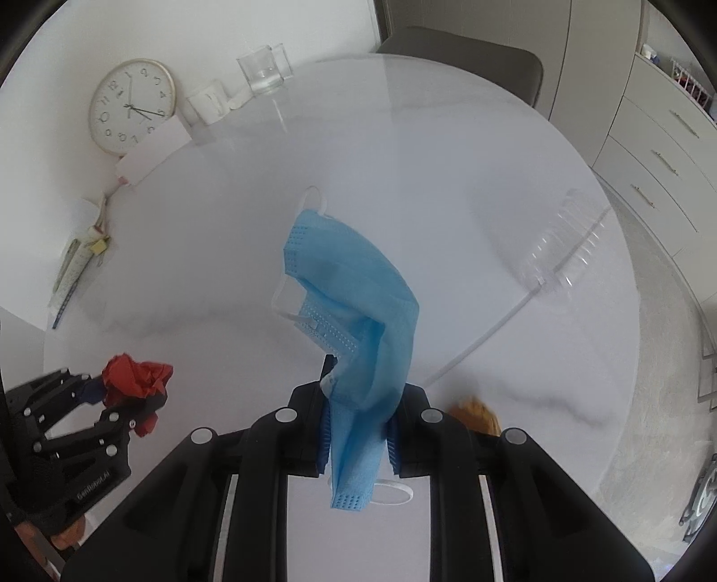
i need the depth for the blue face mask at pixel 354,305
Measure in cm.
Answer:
The blue face mask at pixel 354,305 sits about 8.8 cm away.
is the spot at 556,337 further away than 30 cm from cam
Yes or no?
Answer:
no
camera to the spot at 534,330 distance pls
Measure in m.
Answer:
It's about 0.206 m away.
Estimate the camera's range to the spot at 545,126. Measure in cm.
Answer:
The depth is 31.4 cm.
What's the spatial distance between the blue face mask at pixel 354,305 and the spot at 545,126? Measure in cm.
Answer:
47.9 cm
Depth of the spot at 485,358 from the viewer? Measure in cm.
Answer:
It's roughly 20.5 cm from the lens.
